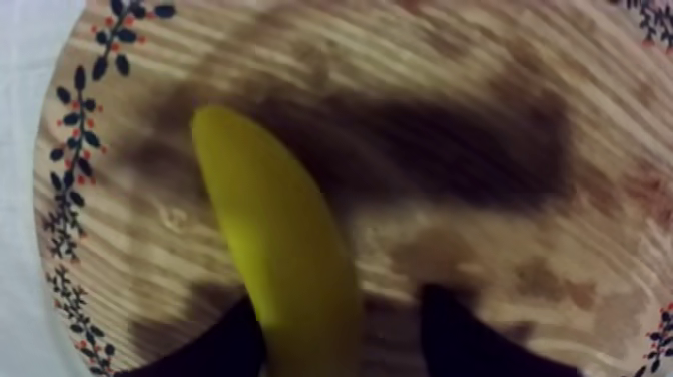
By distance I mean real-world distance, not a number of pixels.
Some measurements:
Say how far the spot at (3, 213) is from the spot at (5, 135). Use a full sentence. The vector from the spot at (3, 213) to the spot at (5, 135) has a length of 5.0 centimeters.
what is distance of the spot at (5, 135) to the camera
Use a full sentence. The z-distance from the camera to the spot at (5, 135) is 14.7 centimeters.
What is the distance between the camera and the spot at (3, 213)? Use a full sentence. The range from the camera to the spot at (3, 213) is 16.4 centimeters.
